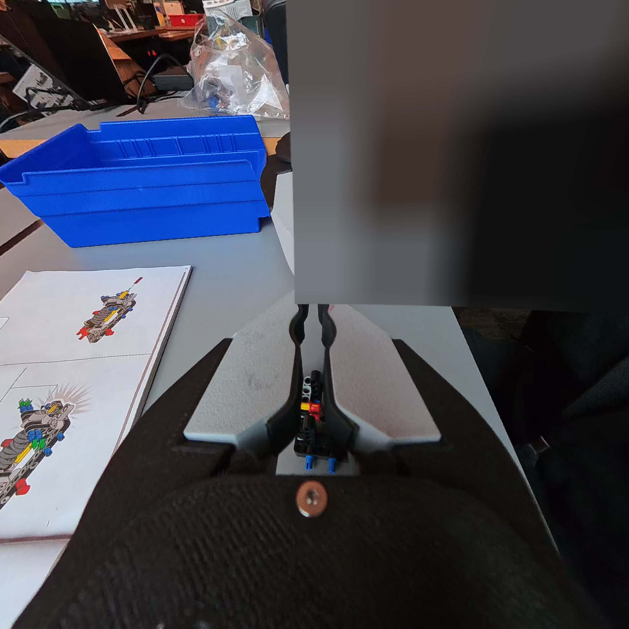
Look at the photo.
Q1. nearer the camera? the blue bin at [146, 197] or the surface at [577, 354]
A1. surface at [577, 354]

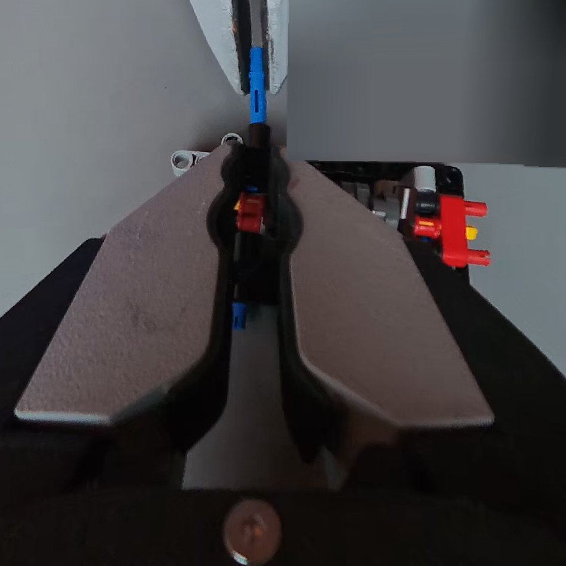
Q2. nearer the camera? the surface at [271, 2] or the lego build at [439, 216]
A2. surface at [271, 2]

